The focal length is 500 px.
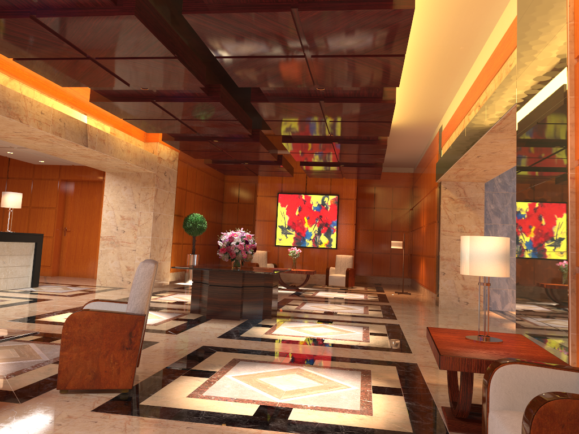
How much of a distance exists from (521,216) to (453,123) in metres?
5.07

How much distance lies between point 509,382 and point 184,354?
337cm

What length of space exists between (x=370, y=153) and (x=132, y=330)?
8221 millimetres

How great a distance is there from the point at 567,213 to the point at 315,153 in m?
7.94

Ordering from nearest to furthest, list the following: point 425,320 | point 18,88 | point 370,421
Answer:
point 370,421 < point 18,88 < point 425,320

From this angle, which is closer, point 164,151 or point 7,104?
point 7,104

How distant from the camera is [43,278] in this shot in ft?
42.9

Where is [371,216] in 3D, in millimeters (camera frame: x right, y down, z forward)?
(2935, 689, 17999)

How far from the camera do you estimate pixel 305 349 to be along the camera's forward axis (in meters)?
5.59

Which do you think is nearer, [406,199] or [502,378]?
[502,378]

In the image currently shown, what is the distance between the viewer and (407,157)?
16.2 metres

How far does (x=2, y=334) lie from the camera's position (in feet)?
10.3

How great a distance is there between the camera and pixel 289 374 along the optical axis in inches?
176

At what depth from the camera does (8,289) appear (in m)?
9.97

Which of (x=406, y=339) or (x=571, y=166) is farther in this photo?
(x=406, y=339)

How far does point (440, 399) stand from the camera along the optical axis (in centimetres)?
391

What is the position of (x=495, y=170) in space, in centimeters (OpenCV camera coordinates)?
(386, -49, 938)

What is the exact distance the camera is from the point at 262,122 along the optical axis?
12392mm

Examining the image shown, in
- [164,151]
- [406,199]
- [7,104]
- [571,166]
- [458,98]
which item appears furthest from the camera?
[406,199]

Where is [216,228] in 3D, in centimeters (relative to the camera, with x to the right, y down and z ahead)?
(-265, 114, 1810)

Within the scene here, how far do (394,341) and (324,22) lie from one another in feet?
13.1

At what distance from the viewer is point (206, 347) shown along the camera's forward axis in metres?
5.41

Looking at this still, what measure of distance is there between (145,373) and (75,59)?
397cm
